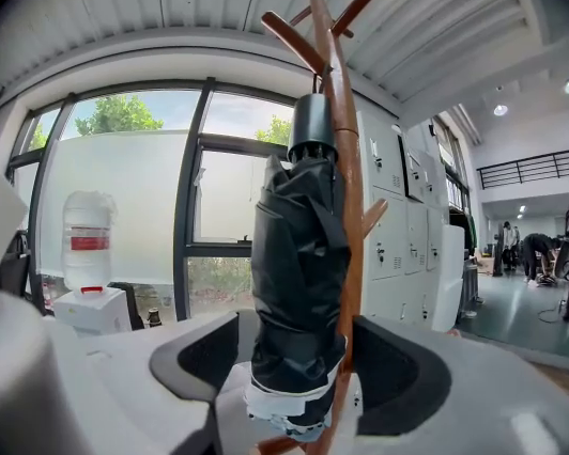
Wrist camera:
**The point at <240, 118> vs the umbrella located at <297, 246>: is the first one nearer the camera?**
No.

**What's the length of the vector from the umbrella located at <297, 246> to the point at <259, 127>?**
About 155.9 cm.

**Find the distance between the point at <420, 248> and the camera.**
About 81.5 cm.

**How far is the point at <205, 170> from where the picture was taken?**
About 115.7 cm.

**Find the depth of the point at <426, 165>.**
About 92.1 cm.

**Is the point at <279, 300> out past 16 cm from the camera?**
No.

